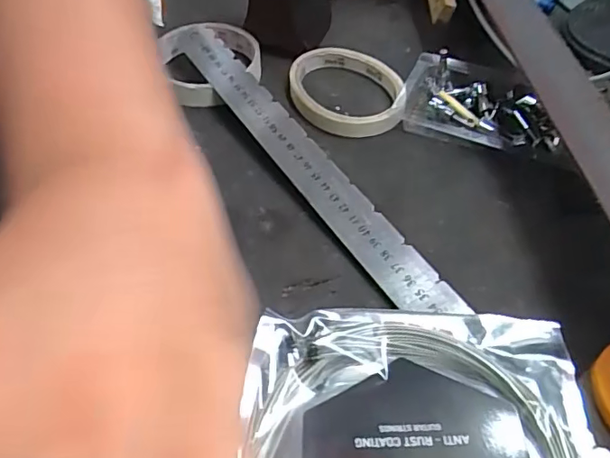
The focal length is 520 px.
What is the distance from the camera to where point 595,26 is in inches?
17.27

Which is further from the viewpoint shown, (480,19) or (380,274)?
(480,19)

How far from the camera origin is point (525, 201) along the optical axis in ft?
1.06

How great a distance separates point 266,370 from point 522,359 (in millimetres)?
119

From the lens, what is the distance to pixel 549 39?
1.483 feet

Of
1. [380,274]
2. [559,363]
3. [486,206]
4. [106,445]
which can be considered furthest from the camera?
[486,206]

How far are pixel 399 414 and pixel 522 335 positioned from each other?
7.2 centimetres

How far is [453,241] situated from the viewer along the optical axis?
0.30 m

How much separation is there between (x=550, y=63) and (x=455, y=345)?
0.33 meters

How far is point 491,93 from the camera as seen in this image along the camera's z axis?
369mm

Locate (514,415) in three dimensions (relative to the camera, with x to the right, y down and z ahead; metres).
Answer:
(0.088, 0.078, 0.219)

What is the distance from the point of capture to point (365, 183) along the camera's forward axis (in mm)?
335

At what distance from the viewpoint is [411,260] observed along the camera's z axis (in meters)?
0.28

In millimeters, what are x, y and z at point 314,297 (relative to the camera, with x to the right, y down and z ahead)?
(5, 37, 281)

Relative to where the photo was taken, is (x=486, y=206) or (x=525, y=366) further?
(x=486, y=206)

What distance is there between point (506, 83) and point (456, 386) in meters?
0.24

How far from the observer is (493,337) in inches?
9.83

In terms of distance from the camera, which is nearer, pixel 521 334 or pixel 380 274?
pixel 521 334

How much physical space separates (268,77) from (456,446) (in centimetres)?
31.5

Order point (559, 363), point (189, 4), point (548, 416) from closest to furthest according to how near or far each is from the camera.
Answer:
point (548, 416) → point (559, 363) → point (189, 4)

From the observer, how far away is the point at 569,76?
473 mm

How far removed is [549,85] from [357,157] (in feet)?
0.81

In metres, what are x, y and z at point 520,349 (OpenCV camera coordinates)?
(0.100, 0.056, 0.244)
